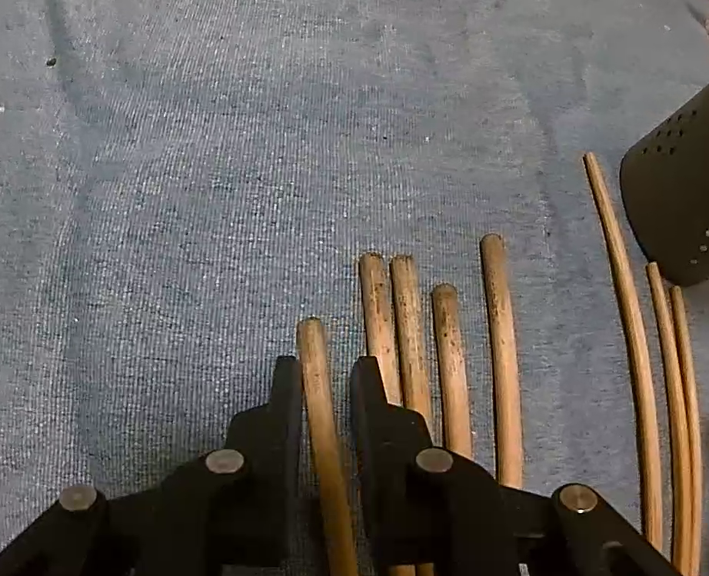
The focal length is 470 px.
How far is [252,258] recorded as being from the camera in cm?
13.4

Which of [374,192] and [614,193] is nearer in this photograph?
[374,192]

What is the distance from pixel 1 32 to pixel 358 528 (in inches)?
8.87

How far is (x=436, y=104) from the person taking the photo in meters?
0.169

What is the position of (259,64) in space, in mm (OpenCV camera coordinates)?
(-34, -81, 155)

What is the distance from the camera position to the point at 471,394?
0.455 ft

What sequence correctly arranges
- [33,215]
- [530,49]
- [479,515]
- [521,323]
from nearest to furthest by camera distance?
[479,515], [33,215], [521,323], [530,49]

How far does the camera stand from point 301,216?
0.464ft

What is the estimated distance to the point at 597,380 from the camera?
15.2 centimetres

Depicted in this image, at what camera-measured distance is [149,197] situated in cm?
13.1

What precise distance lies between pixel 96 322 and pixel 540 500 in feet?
0.382

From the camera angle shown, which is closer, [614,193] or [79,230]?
[79,230]

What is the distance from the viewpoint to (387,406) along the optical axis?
0.101m

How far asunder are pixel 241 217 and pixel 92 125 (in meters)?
0.062

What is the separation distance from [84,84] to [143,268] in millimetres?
76

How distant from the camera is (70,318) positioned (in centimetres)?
11.5

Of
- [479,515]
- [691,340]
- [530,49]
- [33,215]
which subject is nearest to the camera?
[479,515]

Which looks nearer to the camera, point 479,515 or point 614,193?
point 479,515

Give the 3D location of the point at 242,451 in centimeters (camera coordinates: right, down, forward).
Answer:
(-2.1, 3.1, 8.4)

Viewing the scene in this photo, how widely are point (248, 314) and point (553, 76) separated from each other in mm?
179

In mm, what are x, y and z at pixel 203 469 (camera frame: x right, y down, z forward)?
(-26, 33, 76)

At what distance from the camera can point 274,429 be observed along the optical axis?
9.0 cm

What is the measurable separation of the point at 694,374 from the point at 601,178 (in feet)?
0.313
